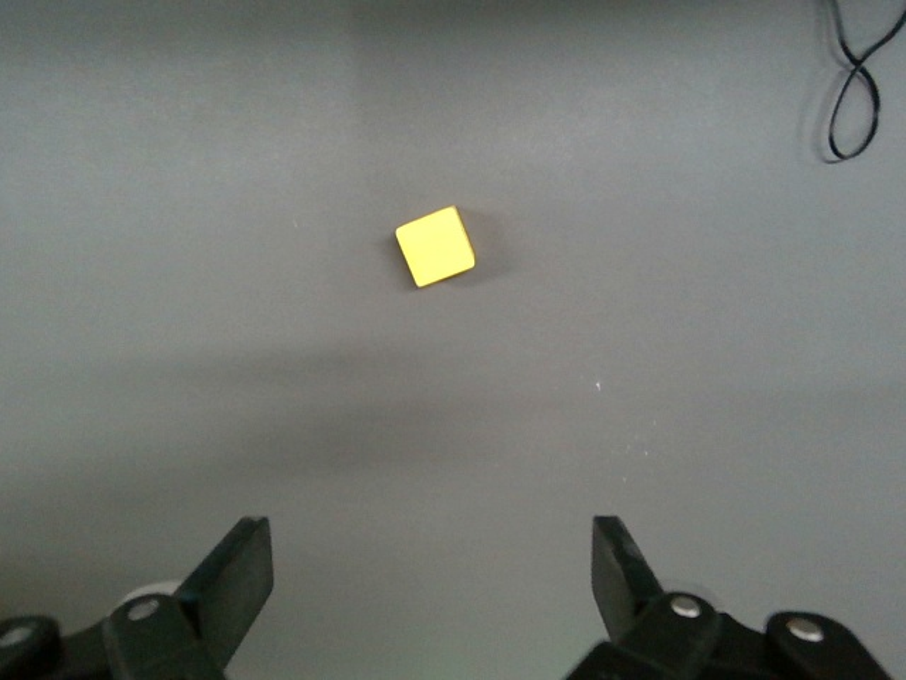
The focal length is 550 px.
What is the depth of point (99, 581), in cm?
57.3
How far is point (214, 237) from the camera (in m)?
0.479
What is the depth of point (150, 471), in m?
0.539
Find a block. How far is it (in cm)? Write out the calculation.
Position in the image: (435, 245)
Opposite edges: (403, 260), (468, 234)
Span in pixels = sqrt((468 - 403)^2 + (260 - 234)^2) = 70 px
True span: about 5.4 cm
Distance from the camera = focal length * true span / span in pixels = 550 * 5.4 / 70 = 42.4 cm
